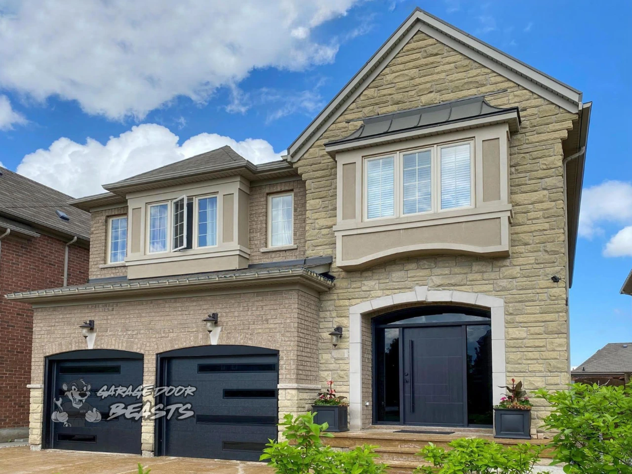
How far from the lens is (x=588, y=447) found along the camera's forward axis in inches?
206

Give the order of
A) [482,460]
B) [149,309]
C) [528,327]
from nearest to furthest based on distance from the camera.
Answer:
1. [482,460]
2. [528,327]
3. [149,309]

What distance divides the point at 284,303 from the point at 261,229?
119 inches

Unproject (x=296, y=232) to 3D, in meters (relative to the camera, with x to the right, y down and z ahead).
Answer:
(-0.43, -0.09, 14.30)

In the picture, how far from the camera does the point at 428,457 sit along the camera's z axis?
542 cm

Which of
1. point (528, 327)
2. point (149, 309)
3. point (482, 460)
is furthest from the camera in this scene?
point (149, 309)

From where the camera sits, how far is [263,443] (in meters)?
12.2

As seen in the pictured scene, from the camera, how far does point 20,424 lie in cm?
1655

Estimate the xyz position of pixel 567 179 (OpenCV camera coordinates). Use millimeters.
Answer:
(5631, -1290, 14398)

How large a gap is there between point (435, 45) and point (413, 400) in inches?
284

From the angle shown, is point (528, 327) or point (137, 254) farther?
point (137, 254)

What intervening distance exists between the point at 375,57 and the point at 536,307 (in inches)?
240

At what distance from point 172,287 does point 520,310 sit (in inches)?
266

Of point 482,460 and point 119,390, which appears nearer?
point 482,460

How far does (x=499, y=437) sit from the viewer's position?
1058 cm

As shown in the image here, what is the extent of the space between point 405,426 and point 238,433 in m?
3.26

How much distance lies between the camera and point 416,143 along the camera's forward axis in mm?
12391

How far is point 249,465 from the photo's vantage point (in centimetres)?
1177

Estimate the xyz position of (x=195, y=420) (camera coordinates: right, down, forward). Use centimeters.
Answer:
(-244, 373, 1301)

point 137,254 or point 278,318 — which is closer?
point 278,318

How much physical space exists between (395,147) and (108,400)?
8220 millimetres

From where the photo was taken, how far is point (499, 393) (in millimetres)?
11211

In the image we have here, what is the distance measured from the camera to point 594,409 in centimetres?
553
